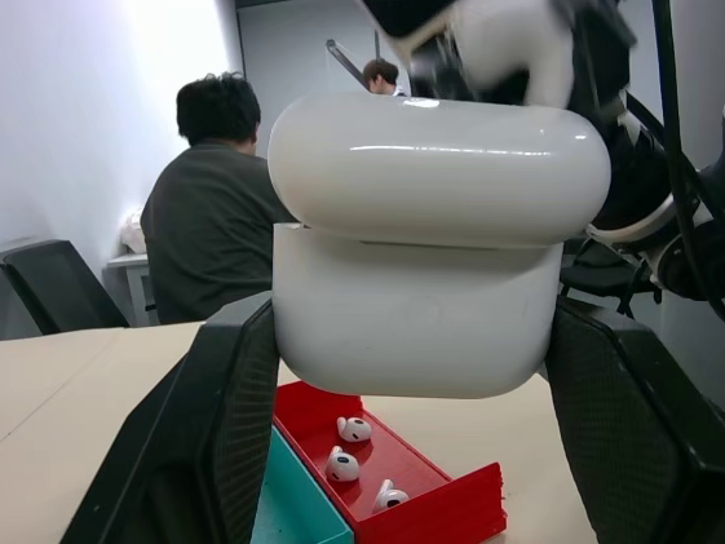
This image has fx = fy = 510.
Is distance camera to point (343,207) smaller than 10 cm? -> yes
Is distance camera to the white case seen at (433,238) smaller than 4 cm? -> no
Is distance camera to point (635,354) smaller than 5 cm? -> no
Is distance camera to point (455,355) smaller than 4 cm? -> no
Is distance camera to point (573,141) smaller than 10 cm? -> yes
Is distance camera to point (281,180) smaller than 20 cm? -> yes
